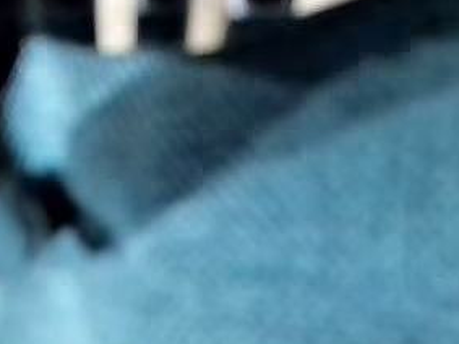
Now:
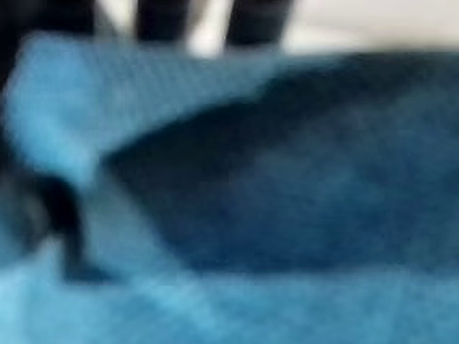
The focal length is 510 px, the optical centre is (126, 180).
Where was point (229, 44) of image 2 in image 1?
on the gripper
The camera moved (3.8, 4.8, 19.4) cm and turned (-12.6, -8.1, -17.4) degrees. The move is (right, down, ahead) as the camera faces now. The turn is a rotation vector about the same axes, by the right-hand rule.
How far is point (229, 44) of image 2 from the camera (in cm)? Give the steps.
In image 1: it moves with the camera, so can't triangulate
Depth ≈ 10.2 cm
